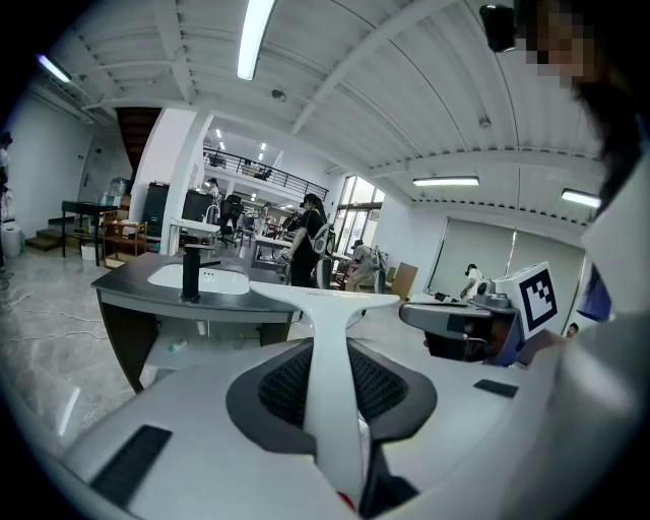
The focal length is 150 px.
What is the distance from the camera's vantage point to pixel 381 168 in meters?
2.873

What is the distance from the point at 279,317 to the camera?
0.567m

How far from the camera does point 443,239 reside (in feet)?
11.430

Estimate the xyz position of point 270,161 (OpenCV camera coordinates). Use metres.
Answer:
(-3.209, -5.740, 7.569)

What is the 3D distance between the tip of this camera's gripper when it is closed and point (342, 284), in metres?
3.275

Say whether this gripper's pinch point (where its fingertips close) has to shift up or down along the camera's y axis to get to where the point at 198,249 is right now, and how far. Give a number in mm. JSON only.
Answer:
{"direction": "up", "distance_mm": 93}

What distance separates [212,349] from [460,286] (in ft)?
15.148

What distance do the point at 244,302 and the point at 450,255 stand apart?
14.742 ft

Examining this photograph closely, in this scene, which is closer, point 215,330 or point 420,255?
point 215,330

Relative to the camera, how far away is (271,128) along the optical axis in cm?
201.1

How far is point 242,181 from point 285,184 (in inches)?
86.91

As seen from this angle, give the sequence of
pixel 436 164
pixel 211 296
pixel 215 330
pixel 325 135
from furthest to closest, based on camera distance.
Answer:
1. pixel 325 135
2. pixel 436 164
3. pixel 215 330
4. pixel 211 296

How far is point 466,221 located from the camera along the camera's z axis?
3023mm

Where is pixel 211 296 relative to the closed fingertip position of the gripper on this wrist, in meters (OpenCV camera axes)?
(-0.427, 0.070, 0.367)

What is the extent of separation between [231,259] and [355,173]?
3.098 meters

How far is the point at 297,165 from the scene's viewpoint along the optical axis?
727.6 centimetres

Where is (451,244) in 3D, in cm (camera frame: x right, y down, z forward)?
(322.9, -46.9, 333.3)

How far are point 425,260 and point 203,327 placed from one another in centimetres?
454.9

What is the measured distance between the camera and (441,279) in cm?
348.2

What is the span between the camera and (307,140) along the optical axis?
2323mm

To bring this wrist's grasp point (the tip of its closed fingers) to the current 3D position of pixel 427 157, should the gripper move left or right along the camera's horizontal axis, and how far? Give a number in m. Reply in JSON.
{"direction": "right", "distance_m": 1.657}

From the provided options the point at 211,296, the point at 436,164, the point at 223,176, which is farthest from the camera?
the point at 223,176

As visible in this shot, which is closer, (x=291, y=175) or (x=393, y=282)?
(x=393, y=282)

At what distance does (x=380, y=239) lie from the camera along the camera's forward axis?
505.8cm

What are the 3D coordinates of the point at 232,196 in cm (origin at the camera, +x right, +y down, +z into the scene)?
(-195.8, -136.2, 273.7)

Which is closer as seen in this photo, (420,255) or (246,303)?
(246,303)

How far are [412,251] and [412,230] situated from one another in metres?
0.640
